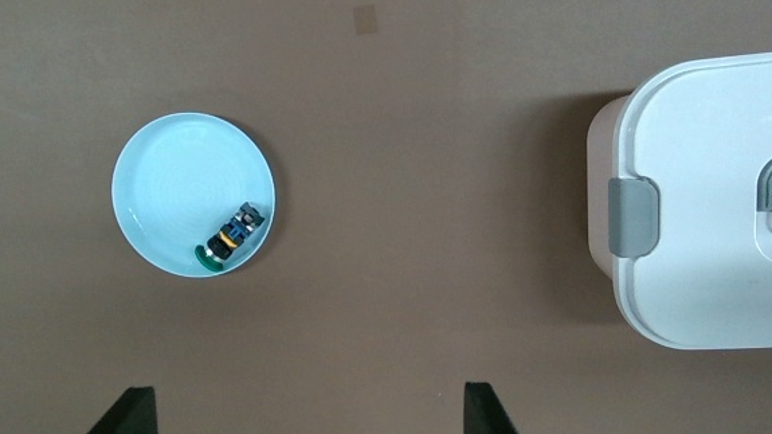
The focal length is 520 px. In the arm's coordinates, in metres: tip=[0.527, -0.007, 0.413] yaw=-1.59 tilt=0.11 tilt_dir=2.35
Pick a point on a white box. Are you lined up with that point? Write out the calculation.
White box: at (698, 219)
Where the gripper would land: (365, 190)
Gap right in the picture ≈ 0.269 m
Gap up in the picture ≈ 0.000 m
Picture right, in the arm's axes = (cos(yaw), sin(yaw)) = (cos(-1.59), sin(-1.59)) = (-0.019, -1.000)
Picture up, in the arm's axes = (-sin(yaw), cos(yaw)) = (1.000, -0.019)
Move = gap right × picture right + gap up × picture up = 0.269 × (-0.019, -1.000) + 0.000 × (1.000, -0.019) = (-0.005, -0.269) m
Target = tip + move = (0.527, -0.007) + (-0.005, -0.269) = (0.522, -0.276) m
Distance to move = √((-0.005)² + (-0.269)²) = 0.269 m
Lined up (within 0.02 m)? 0.269 ≥ 0.02, so no
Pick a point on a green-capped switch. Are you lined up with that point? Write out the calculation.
Green-capped switch: at (230, 235)
Where the gripper would land: (365, 190)
Gap right in the picture ≈ -0.144 m
Gap up in the picture ≈ -0.042 m
Picture right, in the arm's axes = (cos(yaw), sin(yaw)) = (cos(-1.59), sin(-1.59)) = (-0.019, -1.000)
Picture up, in the arm's axes = (-sin(yaw), cos(yaw)) = (1.000, -0.019)
Move = gap right × picture right + gap up × picture up = -0.144 × (-0.019, -1.000) + (-0.042) × (1.000, -0.019) = (-0.039, 0.145) m
Target = tip + move = (0.527, -0.007) + (-0.039, 0.145) = (0.488, 0.138) m
Distance to move = √((-0.039)² + 0.145²) = 0.150 m
Lined up (within 0.02 m)? 0.150 ≥ 0.02, so no
